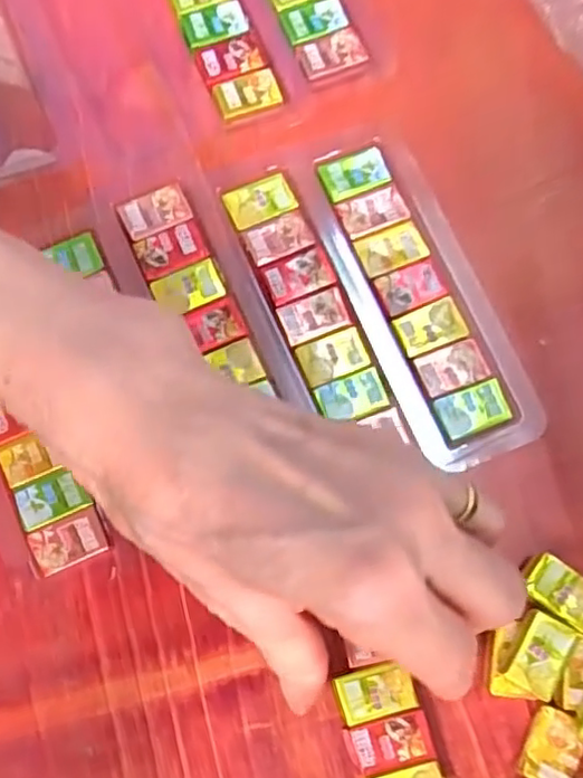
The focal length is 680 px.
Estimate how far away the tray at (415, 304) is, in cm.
25.8
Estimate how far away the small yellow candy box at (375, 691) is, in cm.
23.2
